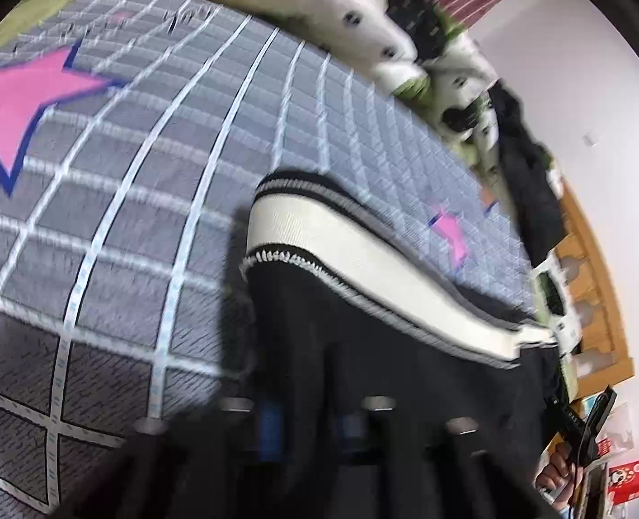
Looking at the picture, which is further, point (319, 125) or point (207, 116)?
point (319, 125)

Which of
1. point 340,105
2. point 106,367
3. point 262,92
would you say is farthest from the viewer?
point 340,105

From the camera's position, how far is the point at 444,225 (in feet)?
1.053

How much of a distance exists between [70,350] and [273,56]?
0.343 m

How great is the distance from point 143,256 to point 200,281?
0.029 metres

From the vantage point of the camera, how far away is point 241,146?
0.555ft

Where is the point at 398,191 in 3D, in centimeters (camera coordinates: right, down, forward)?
(8.3, -7.2, 27.9)

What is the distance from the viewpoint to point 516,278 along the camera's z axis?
20.33 inches

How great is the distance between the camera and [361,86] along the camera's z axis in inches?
13.89

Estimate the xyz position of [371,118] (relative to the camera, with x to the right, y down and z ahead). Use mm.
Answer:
(71, -189, 334)

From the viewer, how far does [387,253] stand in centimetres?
15.3

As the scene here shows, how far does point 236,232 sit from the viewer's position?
138 mm

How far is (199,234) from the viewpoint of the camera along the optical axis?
0.124m

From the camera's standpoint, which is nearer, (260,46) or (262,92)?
(262,92)

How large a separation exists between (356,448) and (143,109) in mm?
209

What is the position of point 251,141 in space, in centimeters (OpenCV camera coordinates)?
(-4.6, -8.2, 17.7)

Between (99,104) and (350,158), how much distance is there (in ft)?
0.694

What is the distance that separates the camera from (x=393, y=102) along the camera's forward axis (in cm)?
39.9

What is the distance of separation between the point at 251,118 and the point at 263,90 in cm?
5.8

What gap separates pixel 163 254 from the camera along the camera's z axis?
0.359 feet

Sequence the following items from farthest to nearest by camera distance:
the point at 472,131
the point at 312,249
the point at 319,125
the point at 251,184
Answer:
the point at 472,131 > the point at 319,125 > the point at 251,184 > the point at 312,249

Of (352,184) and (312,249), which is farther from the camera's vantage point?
(352,184)

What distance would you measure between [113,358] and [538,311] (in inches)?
36.78
